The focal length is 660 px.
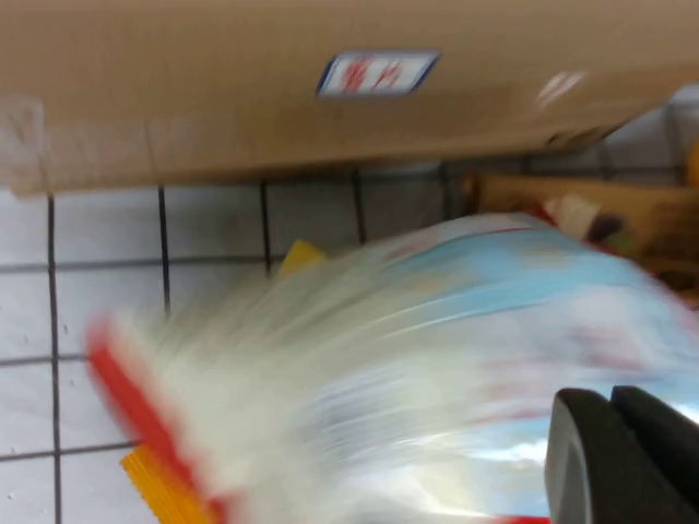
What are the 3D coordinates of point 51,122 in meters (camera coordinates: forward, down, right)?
(0.227, -0.050, -0.100)

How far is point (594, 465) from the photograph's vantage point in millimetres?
85

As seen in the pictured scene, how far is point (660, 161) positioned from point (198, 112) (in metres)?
0.28

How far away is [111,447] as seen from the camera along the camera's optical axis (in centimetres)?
29.2

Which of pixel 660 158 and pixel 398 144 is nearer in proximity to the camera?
pixel 398 144

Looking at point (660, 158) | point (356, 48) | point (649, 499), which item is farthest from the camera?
point (660, 158)

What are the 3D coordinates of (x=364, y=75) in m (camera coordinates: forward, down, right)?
(0.227, -0.067, 0.006)

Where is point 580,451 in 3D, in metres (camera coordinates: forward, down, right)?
(0.092, 0.025, 0.032)

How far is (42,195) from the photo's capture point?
306 mm

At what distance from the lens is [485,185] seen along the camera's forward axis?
1.136 ft

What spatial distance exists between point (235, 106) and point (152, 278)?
11.2cm

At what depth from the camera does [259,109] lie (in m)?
0.24

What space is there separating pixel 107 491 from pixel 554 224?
242 mm

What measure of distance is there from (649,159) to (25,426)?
1.174ft

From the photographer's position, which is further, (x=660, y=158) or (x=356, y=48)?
(x=660, y=158)

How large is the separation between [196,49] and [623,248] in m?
0.24

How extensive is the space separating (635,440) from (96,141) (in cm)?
21.8

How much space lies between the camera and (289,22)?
0.19 m

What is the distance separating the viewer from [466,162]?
1.181 feet

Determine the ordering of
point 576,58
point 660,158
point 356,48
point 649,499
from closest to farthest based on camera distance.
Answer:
point 649,499 < point 356,48 < point 576,58 < point 660,158

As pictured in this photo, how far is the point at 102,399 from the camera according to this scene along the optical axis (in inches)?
11.63

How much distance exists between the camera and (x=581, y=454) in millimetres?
90
